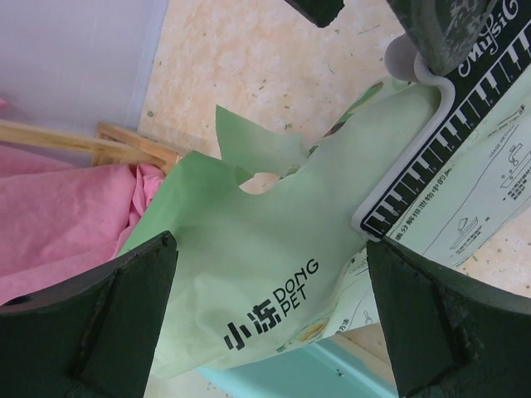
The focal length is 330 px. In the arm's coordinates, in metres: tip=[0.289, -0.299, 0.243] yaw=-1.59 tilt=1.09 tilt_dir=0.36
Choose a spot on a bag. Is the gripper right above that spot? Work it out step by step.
Bag: pixel (266, 265)
Where the gripper would land: (271, 241)
Error right in the image: about 0.004 m
Error up in the image: about -0.010 m
Image right, in the arm's axes = (cos(yaw), sin(yaw)) = (cos(-1.59), sin(-1.59)) = (-0.019, -1.000)
Image up, in the arm's axes = (-sin(yaw), cos(yaw)) = (1.000, -0.019)
Move = error right * image right + error up * image up = 0.004 * (-0.019, -1.000) + (-0.010) * (1.000, -0.019) = (-0.010, -0.004) m
New position = tip + move = (0.289, -0.299) + (-0.010, -0.004) = (0.279, -0.303) m
Length of the move = sqrt((-0.010)^2 + (-0.004)^2) = 0.011 m
Lined up (within 0.02 m)? 0.011 < 0.02, so yes
